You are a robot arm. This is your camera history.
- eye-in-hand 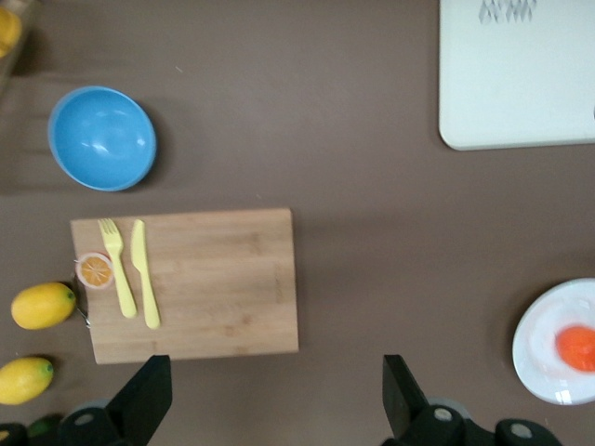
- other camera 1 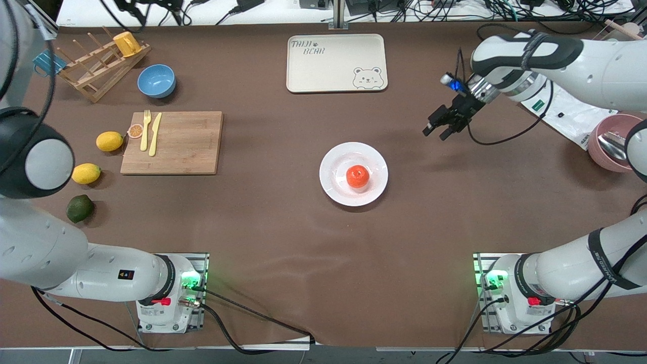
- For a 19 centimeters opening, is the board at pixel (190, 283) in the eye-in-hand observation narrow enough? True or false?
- false
